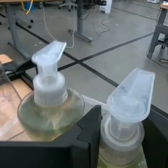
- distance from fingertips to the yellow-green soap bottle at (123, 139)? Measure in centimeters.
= 3.1
